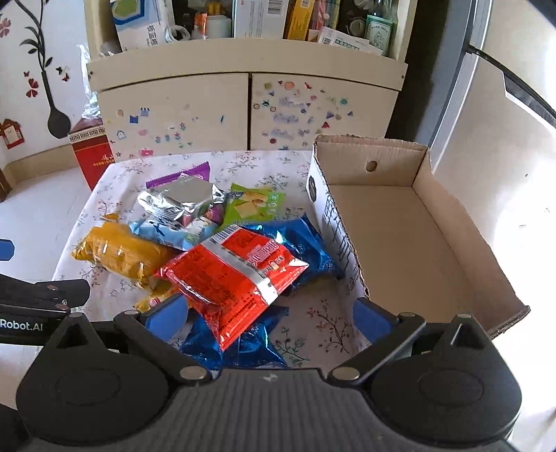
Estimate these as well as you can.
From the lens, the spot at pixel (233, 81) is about 34.6 cm away.
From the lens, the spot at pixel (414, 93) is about 41.8 cm away.
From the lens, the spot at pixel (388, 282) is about 27.0 cm away.
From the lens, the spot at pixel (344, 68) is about 34.0 cm away.
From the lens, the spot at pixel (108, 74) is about 29.1 cm away.
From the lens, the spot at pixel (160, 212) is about 24.9 cm away.
